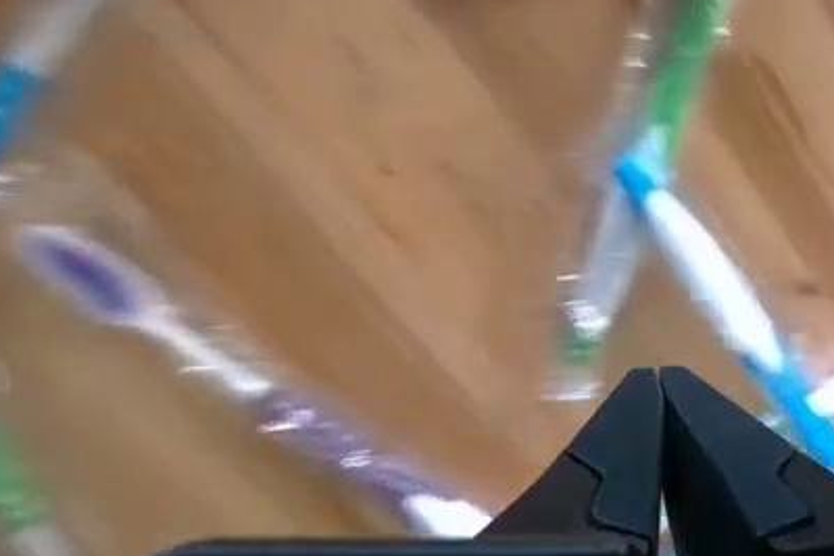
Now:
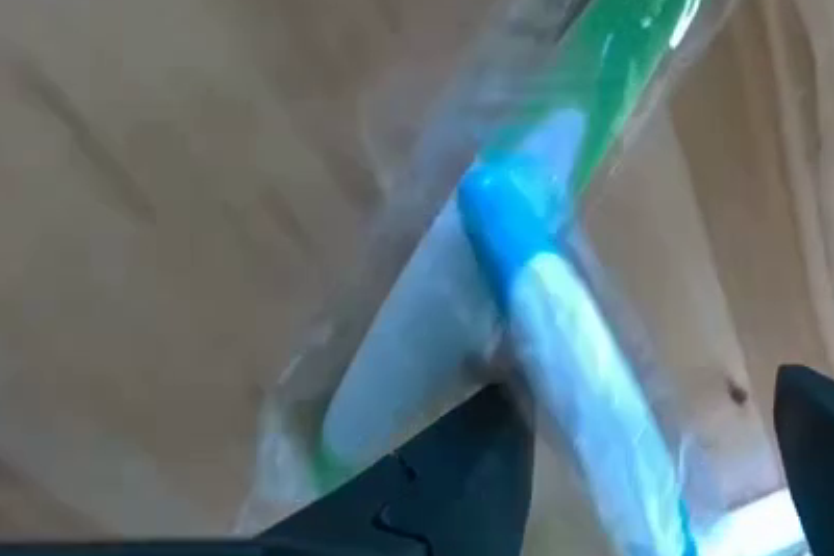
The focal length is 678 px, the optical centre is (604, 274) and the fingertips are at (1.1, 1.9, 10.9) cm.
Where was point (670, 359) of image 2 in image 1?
[759, 264]
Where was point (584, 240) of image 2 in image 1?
[687, 192]
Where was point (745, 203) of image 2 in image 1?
[770, 168]
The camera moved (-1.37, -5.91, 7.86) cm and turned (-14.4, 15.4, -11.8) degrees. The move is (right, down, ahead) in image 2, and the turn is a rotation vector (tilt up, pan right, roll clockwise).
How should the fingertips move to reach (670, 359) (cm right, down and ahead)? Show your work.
Same point in image 1: (759, 264)
Lens distortion: small
Corrected for the turn = (759, 264) rotated by (14.4, -15.4, 11.8) degrees = (593, 106)
Disparity in y = 106 - 359 = -253 px
Pixels from centre = 106 - 274 = -168 px
Depth = (focal length × move down - pixels from centre × move ahead) / disparity = (678 × (-5.91) - (-168) × 7.86) / (-253) = (-4006.98 - (-1320.48)) / (-253) = -2686.5 / (-253) = 10.6 cm
Right of the camera = (x - centre x) × depth / focal length = (670 - 604) × 10.6 / 678 = 1.0 cm
Down from the camera = (y - centre y) × depth / focal length = (359 - 274) × 10.6 / 678 = 1.3 cm
From the fingertips = (right, down, depth) - fingertips = (1.0, 1.3, 10.6) - (1.1, 1.9, 10.9) = (-0.1, -0.6, -0.3) cm
Between the fingers? yes
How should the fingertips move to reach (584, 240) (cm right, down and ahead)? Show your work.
Same point in image 1: (687, 192)
Lens distortion: small
Corrected for the turn = (687, 192) rotated by (14.4, -15.4, 11.8) degrees = (538, 11)
Disparity in y = 11 - 240 = -229 px
Pixels from centre = 11 - 274 = -263 px
Depth = (focal length × move down - pixels from centre × move ahead) / disparity = (678 × (-5.91) - (-263) × 7.86) / (-229) = (-4006.98 - (-2067.18)) / (-229) = -1939.8 / (-229) = 8.5 cm
Right of the camera = (x - centre x) × depth / focal length = (584 - 604) × 8.5 / 678 = -0.3 cm
Down from the camera = (y - centre y) × depth / focal length = (240 - 274) × 8.5 / 678 = -0.4 cm
From the fingertips = (right, down, depth) - fingertips = (-0.3, -0.4, 8.5) - (1.1, 1.9, 10.9) = (-1.4, -2.3, -2.4) cm
Between the fingers? no
